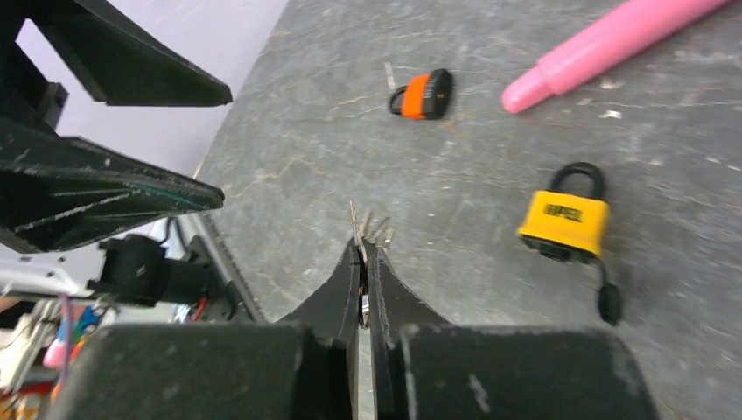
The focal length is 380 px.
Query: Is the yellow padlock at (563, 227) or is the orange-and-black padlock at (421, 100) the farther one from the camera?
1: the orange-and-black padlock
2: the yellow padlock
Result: 1
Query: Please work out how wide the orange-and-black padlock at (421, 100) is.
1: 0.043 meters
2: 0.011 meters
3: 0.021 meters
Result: 1
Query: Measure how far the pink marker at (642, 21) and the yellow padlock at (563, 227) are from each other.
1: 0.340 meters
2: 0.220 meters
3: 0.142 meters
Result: 3
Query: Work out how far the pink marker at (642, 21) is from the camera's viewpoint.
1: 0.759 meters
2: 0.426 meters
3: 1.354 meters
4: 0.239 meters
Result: 4
